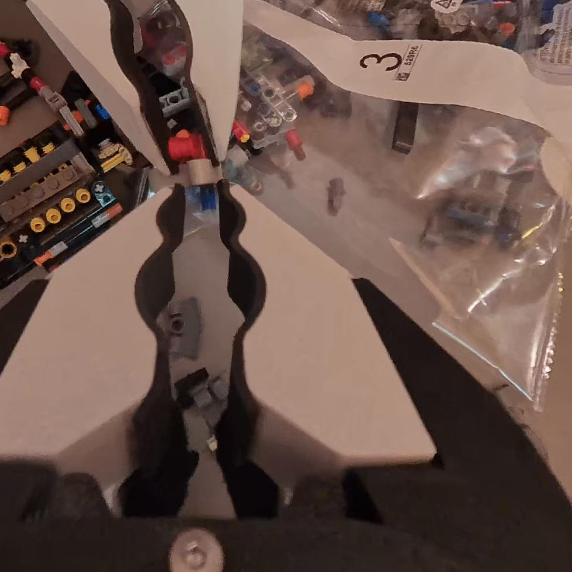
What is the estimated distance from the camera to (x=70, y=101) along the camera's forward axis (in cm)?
23.4

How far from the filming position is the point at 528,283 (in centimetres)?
19.4

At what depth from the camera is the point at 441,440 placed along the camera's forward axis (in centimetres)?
7.3

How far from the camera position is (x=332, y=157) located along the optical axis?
25.5cm

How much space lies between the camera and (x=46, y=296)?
83 mm

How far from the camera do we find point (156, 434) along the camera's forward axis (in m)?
0.07

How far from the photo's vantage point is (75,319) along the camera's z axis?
0.08 metres

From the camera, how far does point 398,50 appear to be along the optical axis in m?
0.24

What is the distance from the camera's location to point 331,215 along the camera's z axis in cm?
24.8
